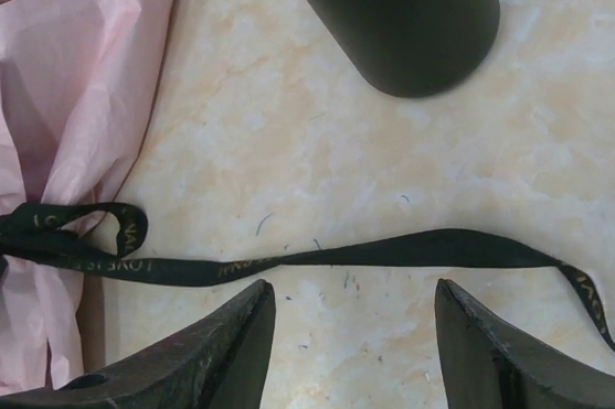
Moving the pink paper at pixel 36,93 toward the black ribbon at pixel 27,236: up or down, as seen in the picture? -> down
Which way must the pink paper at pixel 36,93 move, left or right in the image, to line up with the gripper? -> right
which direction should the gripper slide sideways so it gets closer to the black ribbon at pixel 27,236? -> left
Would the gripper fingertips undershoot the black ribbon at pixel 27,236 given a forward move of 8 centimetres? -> yes
